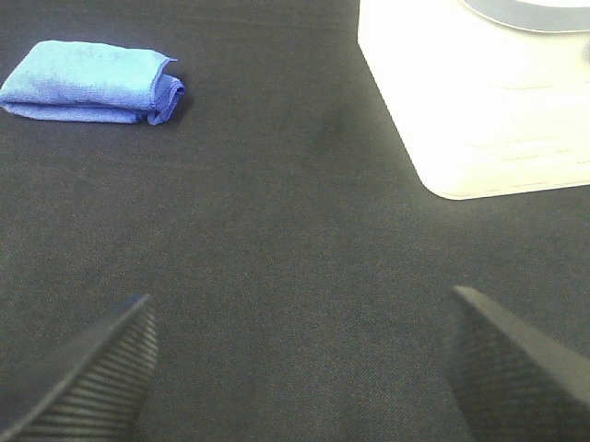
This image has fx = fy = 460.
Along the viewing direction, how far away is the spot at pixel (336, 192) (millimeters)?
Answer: 436 millimeters
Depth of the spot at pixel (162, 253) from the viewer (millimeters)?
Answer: 398 millimeters
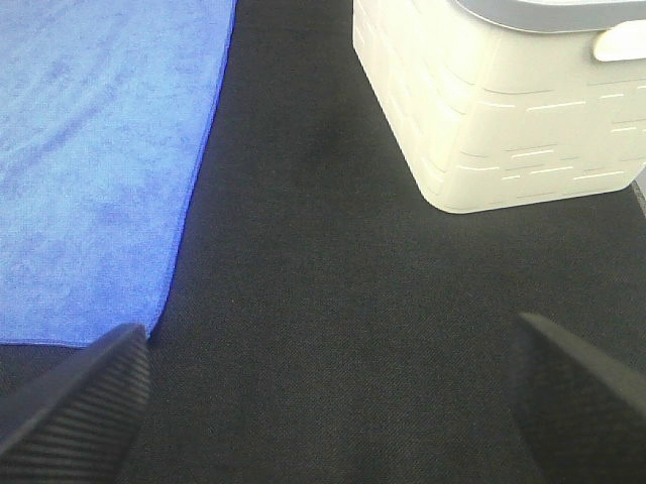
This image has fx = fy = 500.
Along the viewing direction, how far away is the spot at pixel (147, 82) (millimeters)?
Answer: 542 millimeters
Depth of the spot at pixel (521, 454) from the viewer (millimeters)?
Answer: 318 millimeters
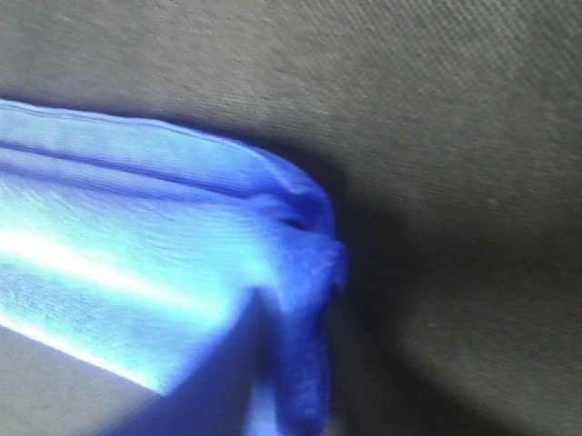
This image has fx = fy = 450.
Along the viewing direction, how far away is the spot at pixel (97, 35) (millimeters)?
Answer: 163 millimeters
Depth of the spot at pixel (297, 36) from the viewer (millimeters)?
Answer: 133 millimeters
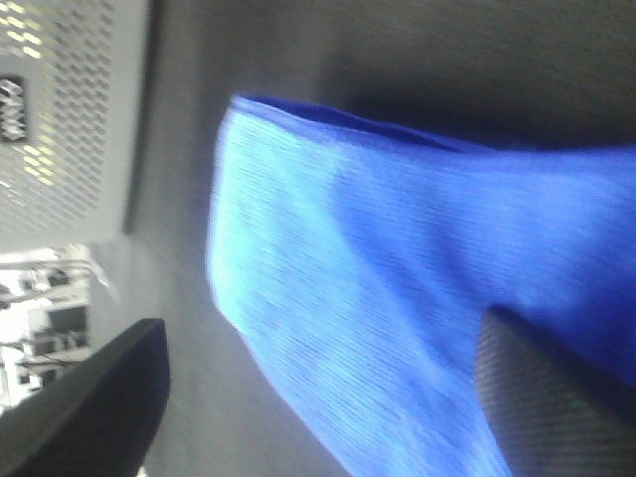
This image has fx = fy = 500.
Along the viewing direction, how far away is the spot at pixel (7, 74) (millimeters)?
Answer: 315 millimeters
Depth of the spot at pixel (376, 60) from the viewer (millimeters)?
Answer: 178 millimeters
